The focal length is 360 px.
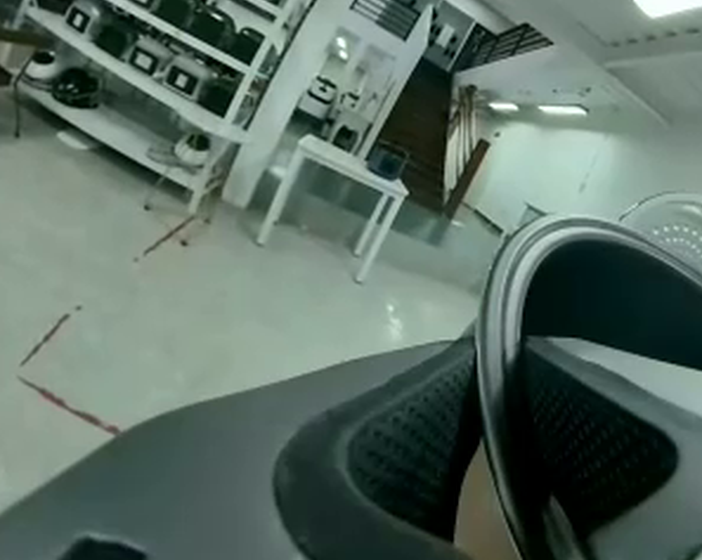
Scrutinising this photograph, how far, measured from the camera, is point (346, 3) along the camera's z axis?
2.31 metres

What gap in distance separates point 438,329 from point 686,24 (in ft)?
9.73

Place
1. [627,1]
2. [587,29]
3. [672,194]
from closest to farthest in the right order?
[672,194], [627,1], [587,29]

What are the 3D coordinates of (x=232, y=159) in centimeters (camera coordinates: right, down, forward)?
(-97.7, -89.5, 288.1)

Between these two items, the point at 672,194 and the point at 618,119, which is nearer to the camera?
the point at 672,194

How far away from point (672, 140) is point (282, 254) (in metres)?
3.95

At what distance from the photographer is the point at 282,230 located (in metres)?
2.94

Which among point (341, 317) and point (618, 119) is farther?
point (618, 119)

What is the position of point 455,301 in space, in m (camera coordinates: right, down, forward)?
(0.859, 0.205, 3.048)

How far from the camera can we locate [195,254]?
214.3 cm

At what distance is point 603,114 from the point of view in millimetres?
3531

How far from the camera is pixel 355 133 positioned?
460.1cm

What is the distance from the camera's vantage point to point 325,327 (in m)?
2.09

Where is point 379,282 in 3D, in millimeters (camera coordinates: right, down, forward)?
(211, 20, 2843)

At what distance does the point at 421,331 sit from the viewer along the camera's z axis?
2420mm

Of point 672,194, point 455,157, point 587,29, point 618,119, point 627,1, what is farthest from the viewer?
point 455,157

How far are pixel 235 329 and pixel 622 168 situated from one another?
411.8 centimetres

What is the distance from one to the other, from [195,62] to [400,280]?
2.25 m

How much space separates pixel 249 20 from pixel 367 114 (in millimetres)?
2509

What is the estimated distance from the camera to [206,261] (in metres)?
2.14

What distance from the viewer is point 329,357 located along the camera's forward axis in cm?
188.6

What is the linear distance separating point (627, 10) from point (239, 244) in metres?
3.38

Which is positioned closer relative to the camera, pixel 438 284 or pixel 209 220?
pixel 209 220
